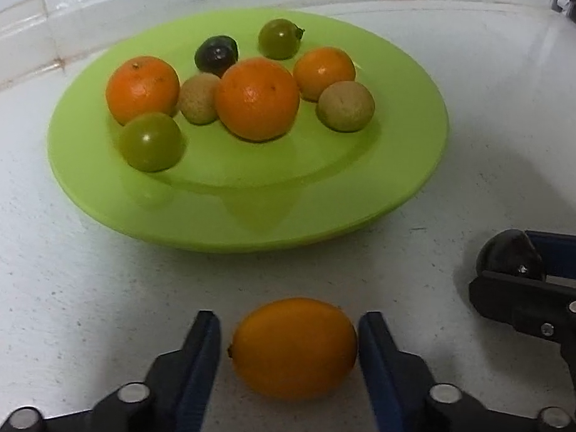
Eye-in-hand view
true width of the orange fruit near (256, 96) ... 3.9 cm
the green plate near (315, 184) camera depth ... 16.2 cm
